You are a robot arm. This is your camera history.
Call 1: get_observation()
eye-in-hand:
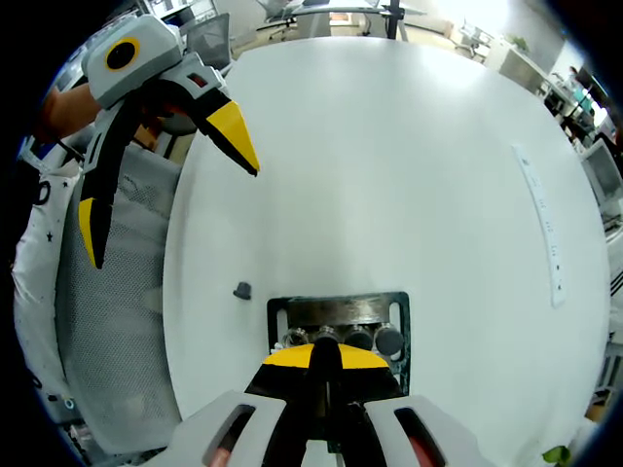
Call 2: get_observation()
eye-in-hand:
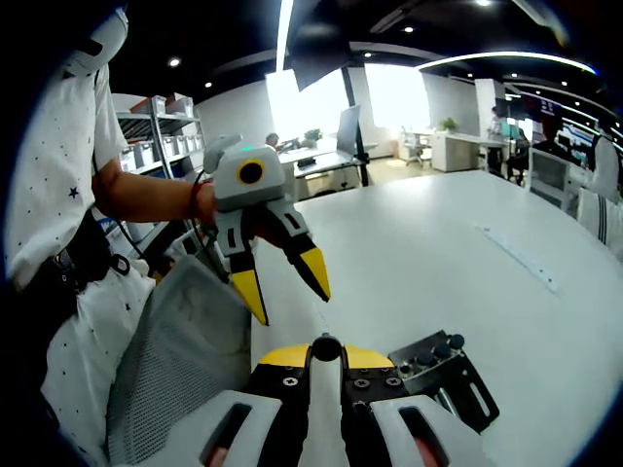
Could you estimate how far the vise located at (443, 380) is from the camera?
Roughly 16.3cm

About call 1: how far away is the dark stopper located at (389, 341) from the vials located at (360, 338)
Roughly 2.0cm

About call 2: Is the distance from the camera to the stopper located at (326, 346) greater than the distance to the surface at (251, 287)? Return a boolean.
False

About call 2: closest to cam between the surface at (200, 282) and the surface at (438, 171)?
The surface at (200, 282)

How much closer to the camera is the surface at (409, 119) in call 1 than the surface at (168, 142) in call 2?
124.6cm

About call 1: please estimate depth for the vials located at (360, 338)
Roughly 12.6cm

